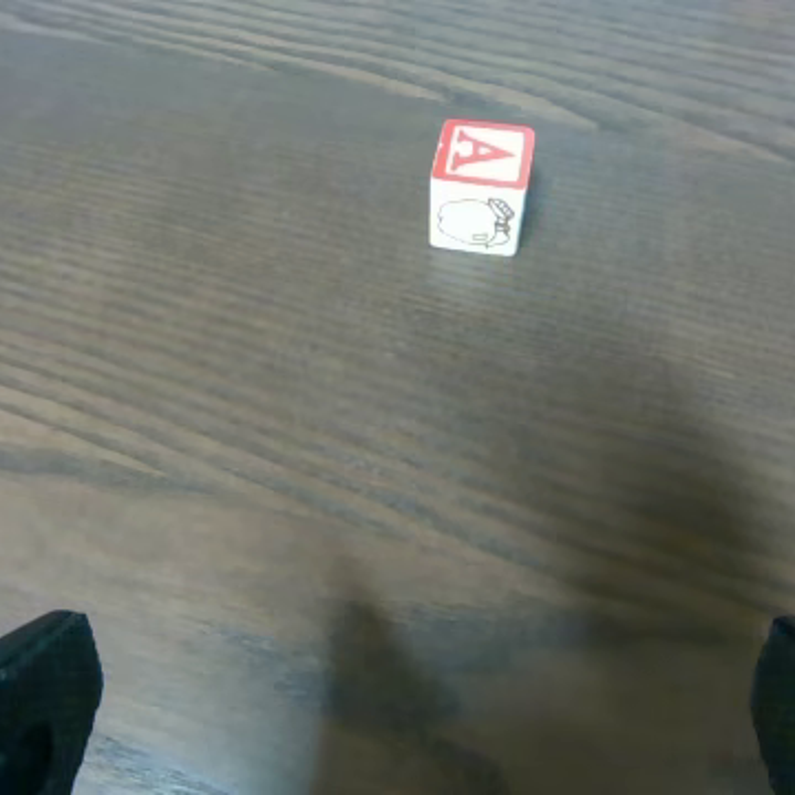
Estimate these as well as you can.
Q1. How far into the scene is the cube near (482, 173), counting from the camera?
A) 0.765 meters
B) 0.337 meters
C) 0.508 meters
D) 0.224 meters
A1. D) 0.224 meters

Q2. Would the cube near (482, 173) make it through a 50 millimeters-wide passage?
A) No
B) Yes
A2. B) Yes

